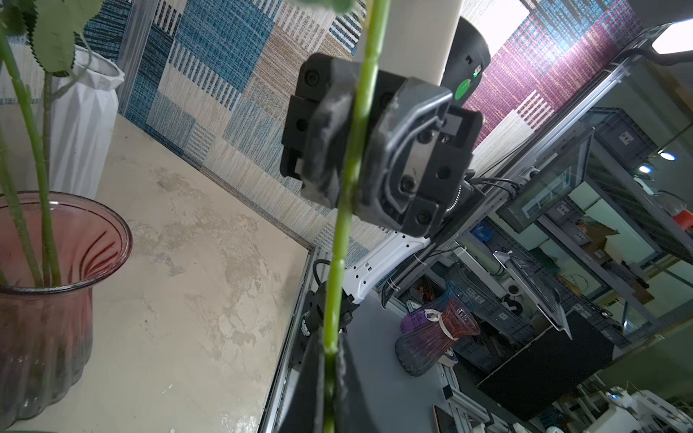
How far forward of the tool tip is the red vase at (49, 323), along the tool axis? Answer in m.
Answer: approx. 0.080 meters
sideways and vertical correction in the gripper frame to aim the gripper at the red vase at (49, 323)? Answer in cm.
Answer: left by 24.1 centimeters, down by 8.5 centimeters
